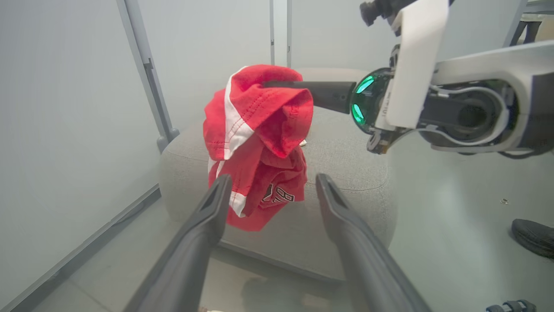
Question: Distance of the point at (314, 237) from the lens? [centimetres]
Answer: Around 41.9 centimetres.

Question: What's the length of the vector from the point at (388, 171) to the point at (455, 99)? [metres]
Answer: Estimated: 0.304 metres.

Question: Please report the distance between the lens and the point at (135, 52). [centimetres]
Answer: Estimated at 65.6 centimetres.

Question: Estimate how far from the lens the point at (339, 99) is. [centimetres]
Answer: It's about 18.4 centimetres away.

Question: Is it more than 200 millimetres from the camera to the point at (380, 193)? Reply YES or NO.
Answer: YES

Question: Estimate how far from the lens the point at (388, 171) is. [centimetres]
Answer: About 41.9 centimetres.

